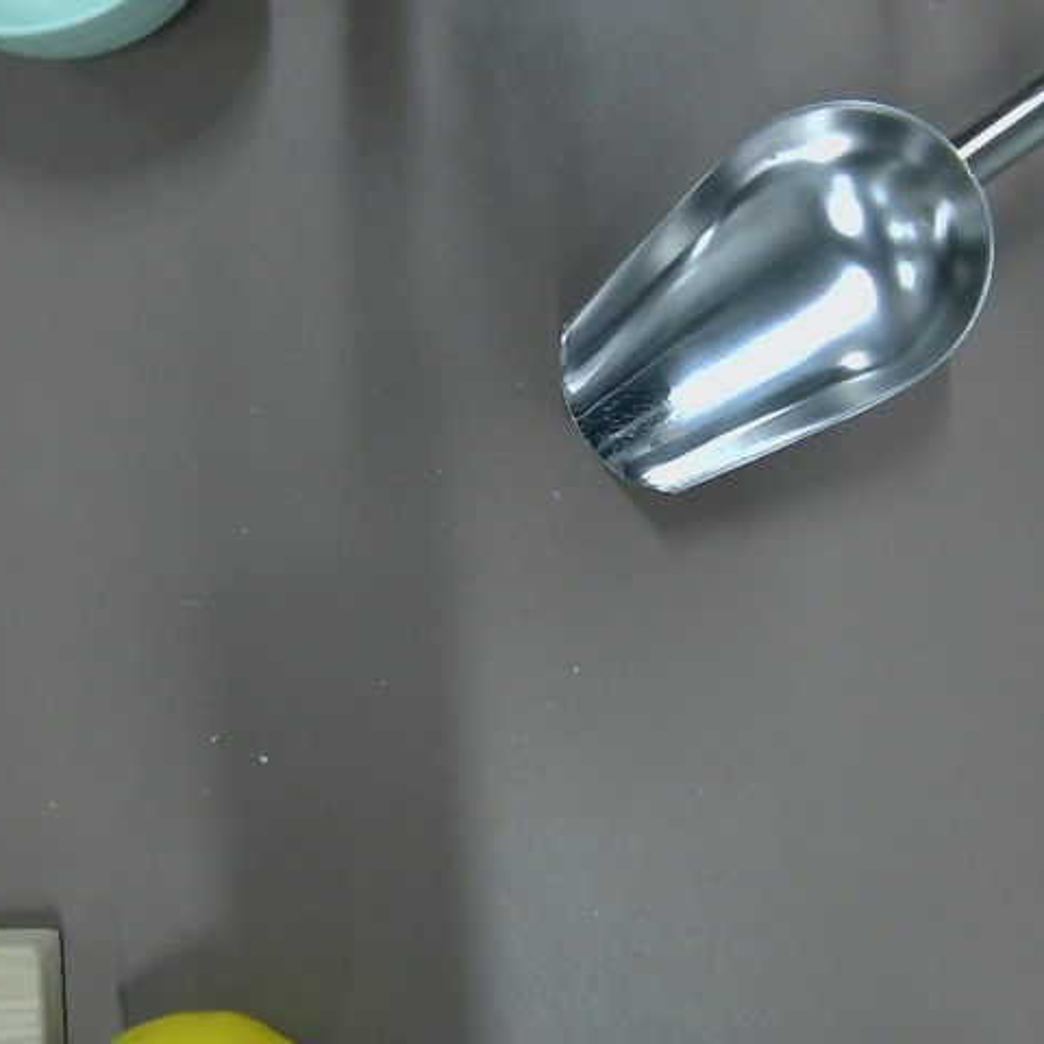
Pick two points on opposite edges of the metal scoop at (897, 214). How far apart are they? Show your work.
Real span: about 8.7 cm
Edges: (795, 112), (982, 299)
Apparent span = sqrt((982 - 795)^2 + (299 - 112)^2) = 264 px
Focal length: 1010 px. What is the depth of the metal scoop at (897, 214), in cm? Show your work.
Depth = focal length * real span / apparent span = 1010 * 8.7 / 264 = 33.3 cm
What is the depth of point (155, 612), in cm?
36.8
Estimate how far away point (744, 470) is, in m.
0.362
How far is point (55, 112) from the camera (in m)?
0.377
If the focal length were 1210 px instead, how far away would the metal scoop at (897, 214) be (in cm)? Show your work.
Depth = focal length * real span / apparent span = 1210 * 8.7 / 264 = 39.9 cm
